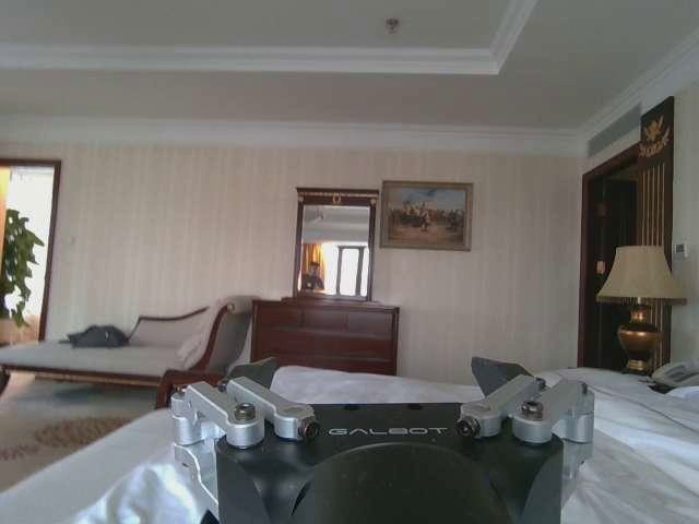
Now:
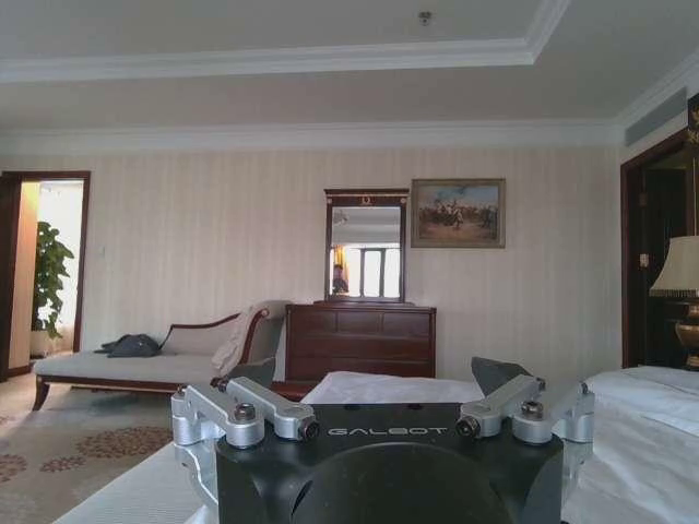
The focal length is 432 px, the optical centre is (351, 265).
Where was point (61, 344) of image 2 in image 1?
[29, 333]
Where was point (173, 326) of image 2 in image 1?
[141, 318]
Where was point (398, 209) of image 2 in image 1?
[367, 209]
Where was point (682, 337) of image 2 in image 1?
[623, 341]
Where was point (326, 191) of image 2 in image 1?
[297, 189]
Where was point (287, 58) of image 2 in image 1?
[259, 57]
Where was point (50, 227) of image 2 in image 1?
[20, 215]
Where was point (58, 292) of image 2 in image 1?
[26, 280]
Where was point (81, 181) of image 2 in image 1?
[51, 170]
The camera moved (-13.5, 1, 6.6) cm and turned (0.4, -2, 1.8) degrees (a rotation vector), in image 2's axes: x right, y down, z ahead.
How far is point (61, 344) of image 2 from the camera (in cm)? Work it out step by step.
In image 1: (29, 333)
Lens distortion: small
Without the rotation = (29, 333) rotated by (-0.4, 2, -1.8) degrees = (54, 344)
Shift in x = 54 - 61 = -7 px, too small to triangulate
Estimated depth ≈ 446.5 cm
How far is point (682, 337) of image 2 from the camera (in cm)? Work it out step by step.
In image 1: (623, 341)
Lens distortion: small
Without the rotation = (623, 341) rotated by (-0.4, 2, -1.8) degrees = (647, 337)
Shift in x = 647 - 682 = -35 px
Pixels from centre = 647 - 351 = 296 px
Depth = (focal length · move right - pixels from centre · move ahead) / shift = (432 · (-13.5) - 296 · 6.6) / (-35) = (-5832 - 1953.6) / (-35) = -7785.6 / (-35) = 222.4 cm
